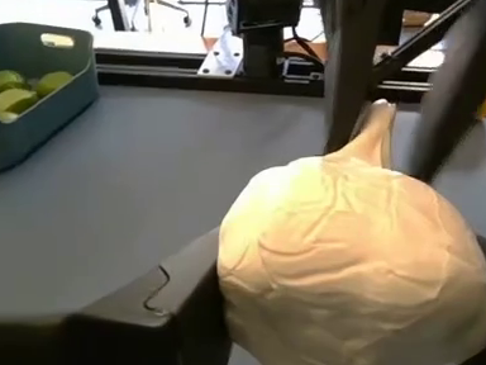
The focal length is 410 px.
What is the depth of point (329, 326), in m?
0.069
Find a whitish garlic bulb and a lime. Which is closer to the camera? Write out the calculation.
Whitish garlic bulb: pixel (355, 271), depth ≈ 6.8 cm
Lime: pixel (56, 79), depth ≈ 48.0 cm
Depths: 6.8 < 48.0
Closer: whitish garlic bulb
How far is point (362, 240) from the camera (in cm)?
7.1
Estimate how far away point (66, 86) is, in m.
0.453
